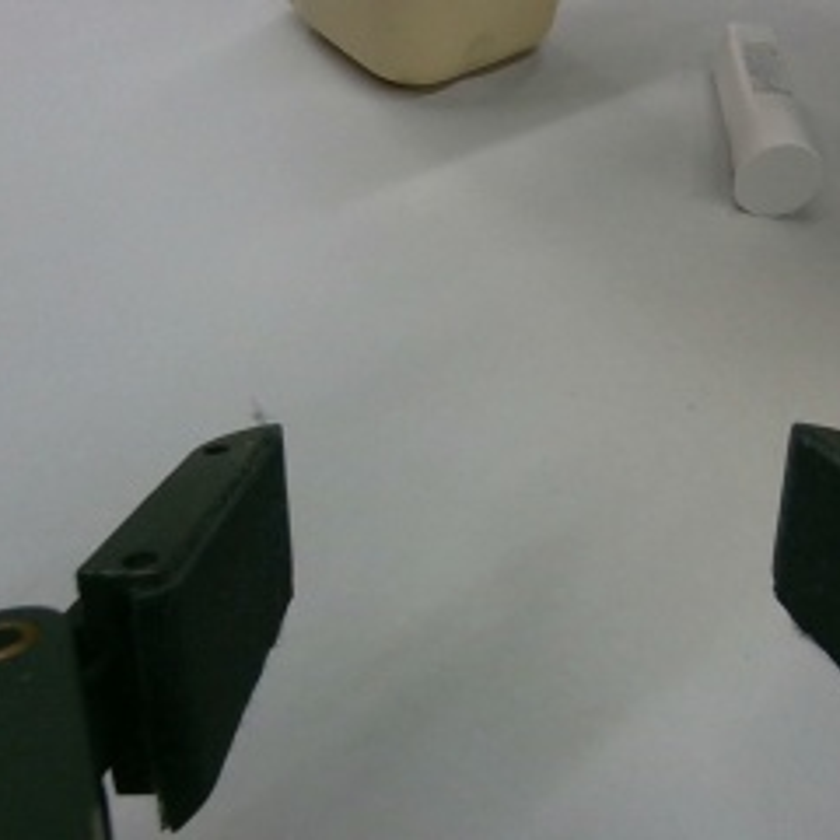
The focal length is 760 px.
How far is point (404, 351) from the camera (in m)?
0.199
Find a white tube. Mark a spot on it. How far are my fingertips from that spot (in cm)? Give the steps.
Where the fingertips would meet: at (537, 470), depth: about 11.4 cm
White tube: at (775, 152), depth: about 23.4 cm
Forward = object depth - fingertip depth = 23.4 - 11.4 = 12.0 cm
Right of the fingertips: about 8.4 cm
Down from the fingertips: about -9.0 cm
Straight-line distance = sqrt(forward^2 + right^2 + down^2) = sqrt(12.0^2 + 8.4^2 + (-9.0)^2) = 17.2 cm
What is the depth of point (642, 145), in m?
0.267
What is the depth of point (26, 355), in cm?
18.5
